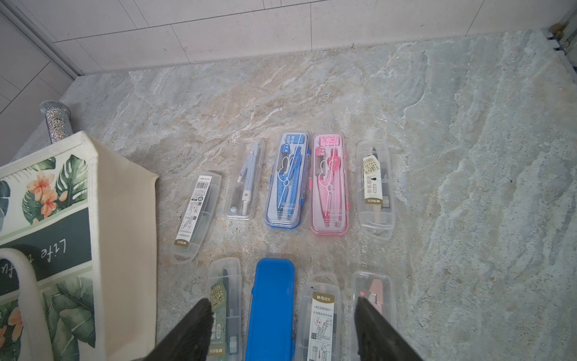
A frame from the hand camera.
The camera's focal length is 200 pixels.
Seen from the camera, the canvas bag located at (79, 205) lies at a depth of 25.0 cm.
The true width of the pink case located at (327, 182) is 5.4 cm.
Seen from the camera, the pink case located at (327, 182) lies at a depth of 29.7 cm.
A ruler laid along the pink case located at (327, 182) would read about 15.2 cm.
